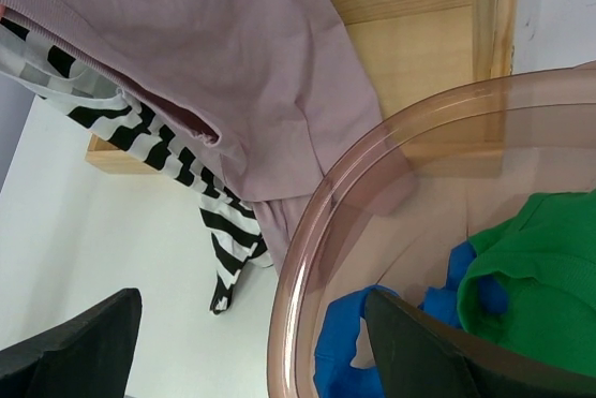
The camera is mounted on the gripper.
Q: State whether the blue garment at (352, 394) appears left or right of the gripper.
A: I'm going with right.
Q: What's the lateral misalignment of the green fabric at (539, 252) relative to the jaws? (in cm) A rough figure will do.
A: Estimate: 21 cm right.
Q: Fingertips to the pale pink garment at (247, 63): how far? (in cm) A rough figure will do.
A: Roughly 34 cm.
